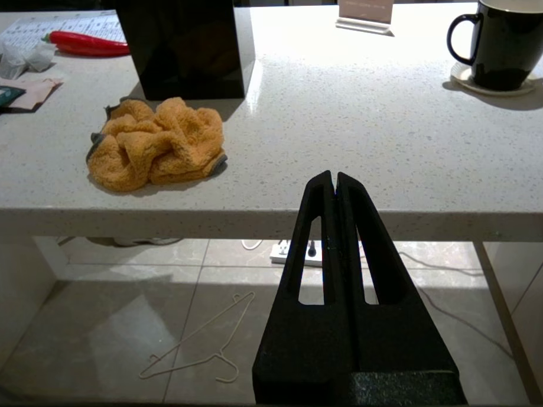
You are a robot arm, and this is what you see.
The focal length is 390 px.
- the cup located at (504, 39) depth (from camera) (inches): 16.8
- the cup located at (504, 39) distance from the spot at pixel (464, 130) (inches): 5.0
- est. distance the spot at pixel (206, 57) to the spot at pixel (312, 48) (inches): 8.8
